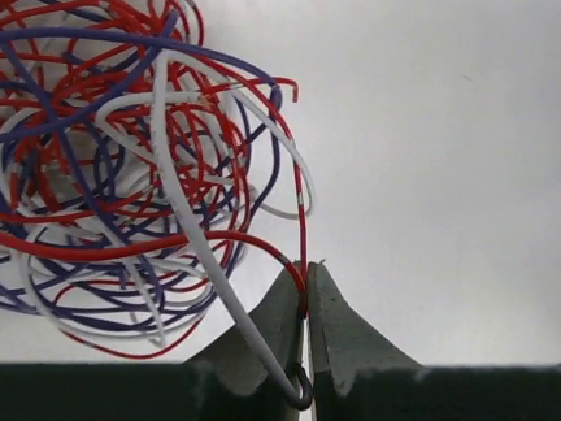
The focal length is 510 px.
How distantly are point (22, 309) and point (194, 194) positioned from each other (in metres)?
0.077

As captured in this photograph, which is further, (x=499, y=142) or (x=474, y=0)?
(x=499, y=142)

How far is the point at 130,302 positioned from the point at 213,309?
36mm

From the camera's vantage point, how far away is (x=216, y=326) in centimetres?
22.0

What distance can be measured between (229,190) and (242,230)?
0.020 meters

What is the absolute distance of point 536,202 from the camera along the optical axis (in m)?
0.254

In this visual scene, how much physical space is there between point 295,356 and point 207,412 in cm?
5.1

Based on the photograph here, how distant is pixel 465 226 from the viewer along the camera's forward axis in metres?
0.243

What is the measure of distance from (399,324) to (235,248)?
0.109m

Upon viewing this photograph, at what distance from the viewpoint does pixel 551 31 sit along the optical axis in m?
0.208

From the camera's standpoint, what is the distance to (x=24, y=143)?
14.3 centimetres

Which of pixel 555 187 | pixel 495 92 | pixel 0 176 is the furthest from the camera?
pixel 555 187

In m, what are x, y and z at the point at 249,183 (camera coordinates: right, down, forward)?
(-0.013, -0.009, 0.192)

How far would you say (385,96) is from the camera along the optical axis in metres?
0.194

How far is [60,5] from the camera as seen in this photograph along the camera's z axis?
13.7cm

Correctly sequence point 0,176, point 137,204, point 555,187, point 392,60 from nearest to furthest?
point 0,176
point 137,204
point 392,60
point 555,187

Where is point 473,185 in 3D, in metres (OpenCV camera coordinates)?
(0.088, -0.011, 0.232)

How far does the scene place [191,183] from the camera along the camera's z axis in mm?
161

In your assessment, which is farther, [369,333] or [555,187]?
[555,187]

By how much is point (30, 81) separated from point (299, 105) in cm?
8.7

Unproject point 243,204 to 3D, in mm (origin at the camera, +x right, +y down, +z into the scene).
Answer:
(-15, -2, 188)

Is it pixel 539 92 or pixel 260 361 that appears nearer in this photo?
pixel 260 361

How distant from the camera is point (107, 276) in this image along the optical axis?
18.1 cm
